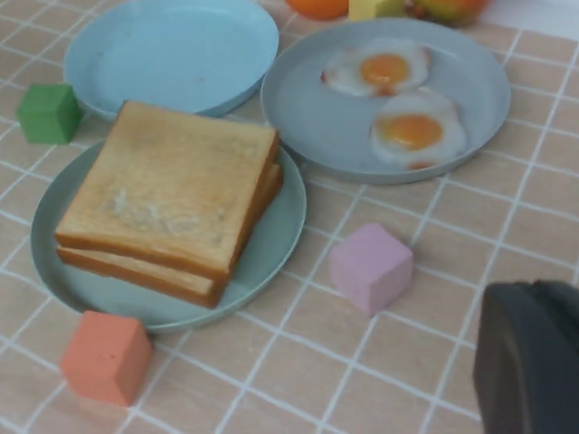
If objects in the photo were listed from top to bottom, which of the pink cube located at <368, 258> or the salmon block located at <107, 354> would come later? the salmon block
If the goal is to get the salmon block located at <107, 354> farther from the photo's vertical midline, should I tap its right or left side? right
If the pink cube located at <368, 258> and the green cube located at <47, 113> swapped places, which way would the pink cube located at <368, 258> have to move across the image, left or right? left
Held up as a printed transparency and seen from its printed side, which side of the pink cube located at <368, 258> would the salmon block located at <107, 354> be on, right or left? left
